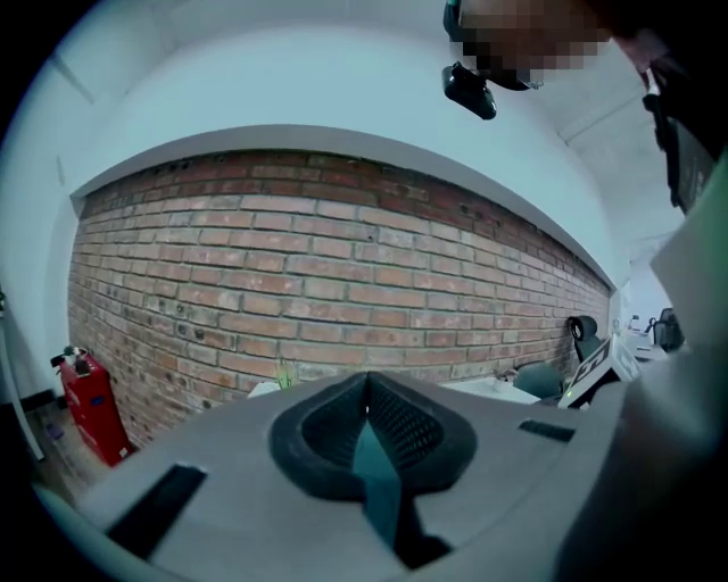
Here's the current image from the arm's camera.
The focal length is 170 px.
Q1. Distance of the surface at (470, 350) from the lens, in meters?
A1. 0.521

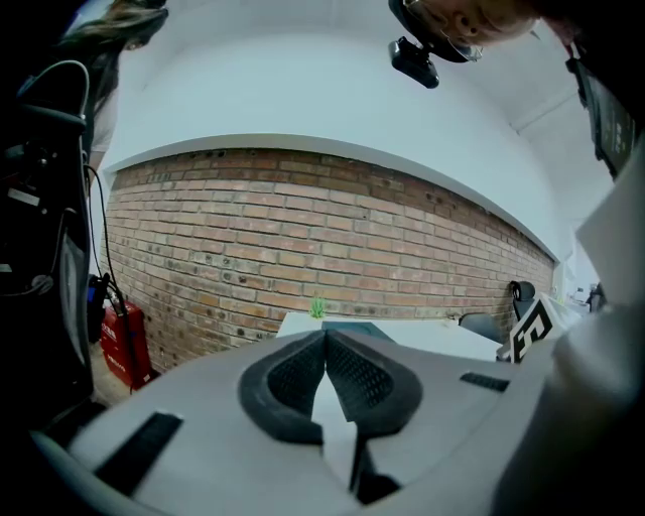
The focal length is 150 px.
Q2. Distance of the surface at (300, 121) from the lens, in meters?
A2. 0.469

